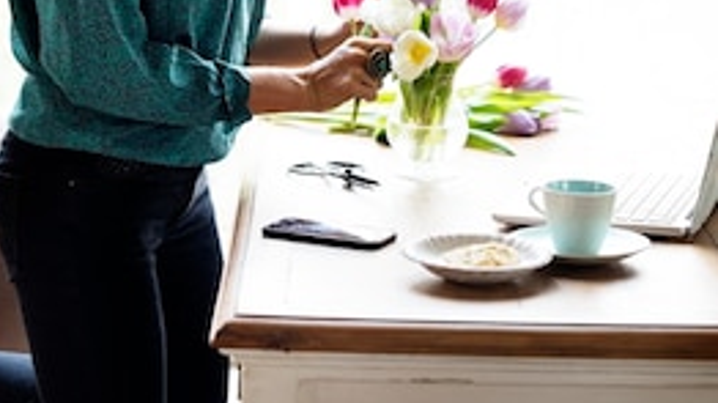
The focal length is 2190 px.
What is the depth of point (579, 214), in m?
2.455
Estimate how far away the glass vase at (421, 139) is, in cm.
291.2
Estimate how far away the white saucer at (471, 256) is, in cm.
244.7
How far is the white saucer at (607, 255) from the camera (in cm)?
248.6
